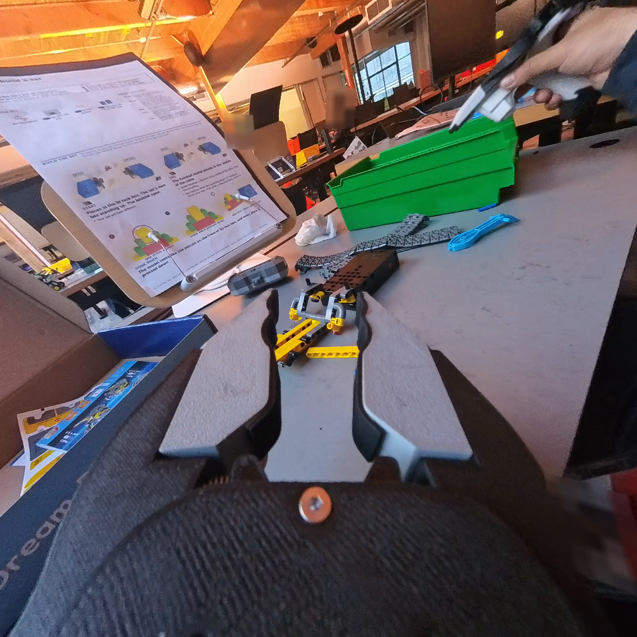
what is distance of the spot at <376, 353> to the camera 91 mm
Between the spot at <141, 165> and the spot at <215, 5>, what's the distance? 6850 mm
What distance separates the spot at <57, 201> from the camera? 359 mm
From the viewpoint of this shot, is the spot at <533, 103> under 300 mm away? No
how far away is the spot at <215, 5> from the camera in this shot 4639 mm
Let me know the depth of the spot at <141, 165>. 423 mm
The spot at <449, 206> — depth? 443 mm
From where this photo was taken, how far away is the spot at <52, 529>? 178 mm
